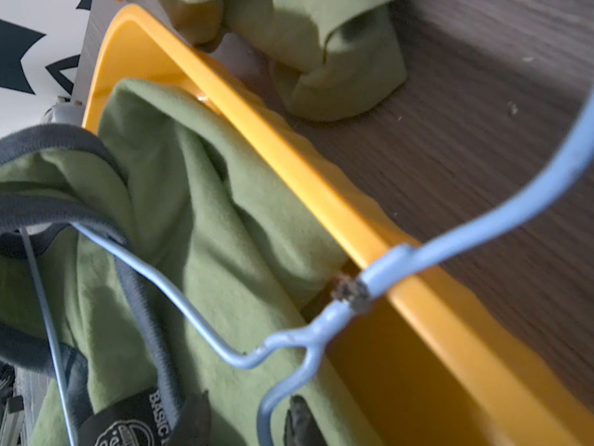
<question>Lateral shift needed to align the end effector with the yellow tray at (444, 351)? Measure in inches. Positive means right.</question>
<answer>+1.3</answer>
